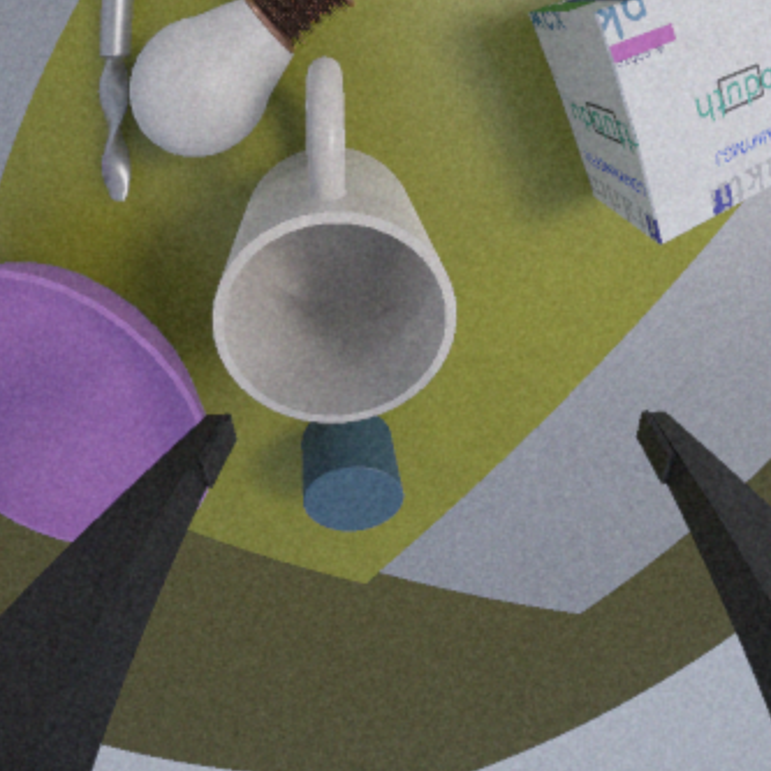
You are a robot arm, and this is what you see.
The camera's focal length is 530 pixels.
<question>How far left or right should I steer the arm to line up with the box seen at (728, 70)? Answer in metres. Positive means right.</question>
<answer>0.100</answer>
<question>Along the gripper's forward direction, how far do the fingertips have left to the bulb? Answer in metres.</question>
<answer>0.052</answer>
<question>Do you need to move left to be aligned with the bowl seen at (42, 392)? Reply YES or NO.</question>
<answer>YES</answer>
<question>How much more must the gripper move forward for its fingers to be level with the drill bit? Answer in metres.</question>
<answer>0.071</answer>
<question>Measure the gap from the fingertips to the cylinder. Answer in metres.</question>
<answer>0.122</answer>
